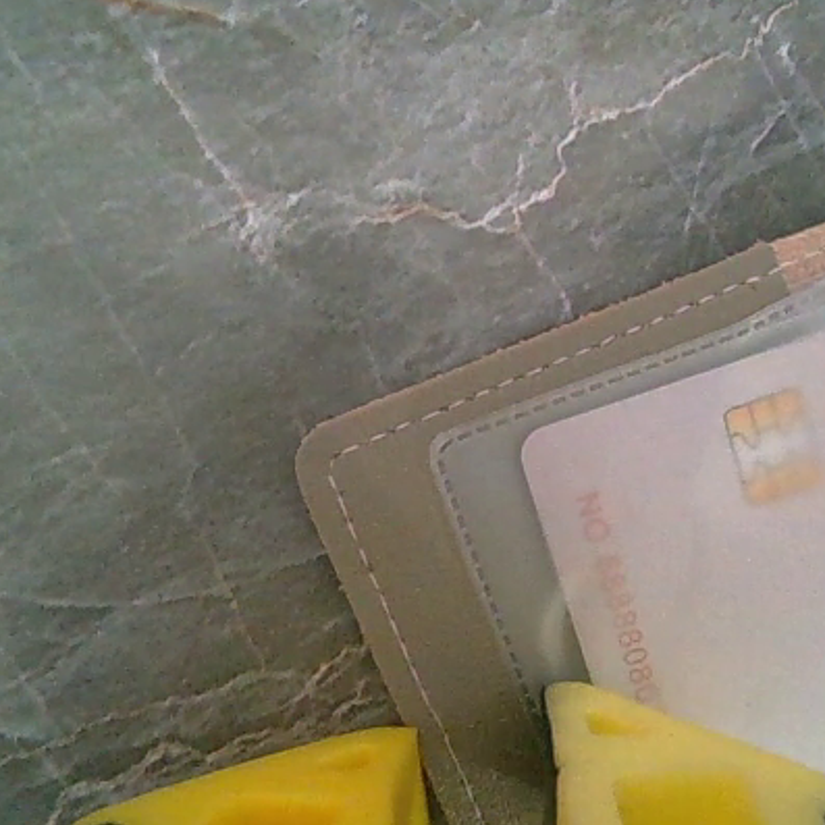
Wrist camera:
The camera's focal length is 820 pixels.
the chip position wrt fingertips	right by 3.3 centimeters / up by 3.0 centimeters / forward by 1.4 centimeters
